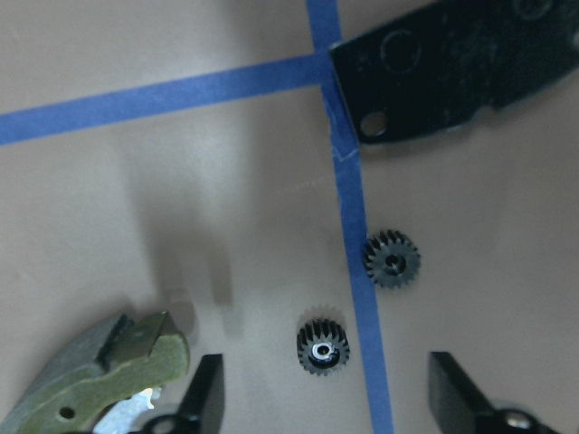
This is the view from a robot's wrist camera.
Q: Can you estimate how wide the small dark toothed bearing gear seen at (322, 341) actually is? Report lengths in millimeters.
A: 21 millimeters.
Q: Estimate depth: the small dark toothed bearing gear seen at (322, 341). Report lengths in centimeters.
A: 17.3 centimeters.
